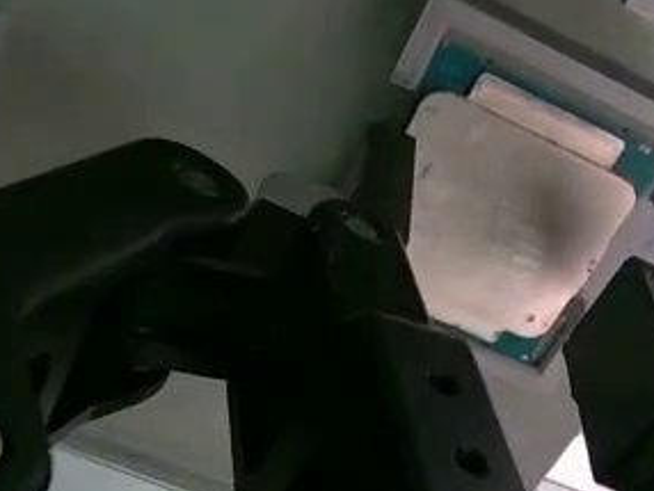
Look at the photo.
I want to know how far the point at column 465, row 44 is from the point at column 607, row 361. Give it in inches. 2.3
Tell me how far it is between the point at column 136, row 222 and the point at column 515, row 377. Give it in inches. 4.2
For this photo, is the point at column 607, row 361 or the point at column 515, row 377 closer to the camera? point at column 607, row 361
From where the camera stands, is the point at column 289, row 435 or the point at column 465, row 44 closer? point at column 289, row 435
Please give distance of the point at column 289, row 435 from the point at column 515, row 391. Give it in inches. 4.2
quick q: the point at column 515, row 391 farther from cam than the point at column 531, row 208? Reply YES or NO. YES
